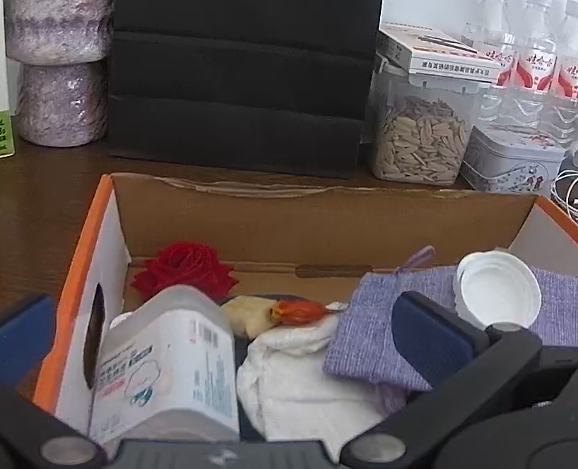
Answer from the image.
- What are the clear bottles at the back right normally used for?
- They are normally used for holding drinks such as water.
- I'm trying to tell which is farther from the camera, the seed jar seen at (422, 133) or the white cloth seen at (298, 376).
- the seed jar
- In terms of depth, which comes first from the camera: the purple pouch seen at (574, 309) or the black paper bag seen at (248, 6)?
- the purple pouch
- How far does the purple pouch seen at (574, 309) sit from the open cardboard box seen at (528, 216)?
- 6.4 inches
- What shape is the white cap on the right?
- The white cap is round.
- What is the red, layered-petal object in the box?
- It is a red rose, probably an artificial one.
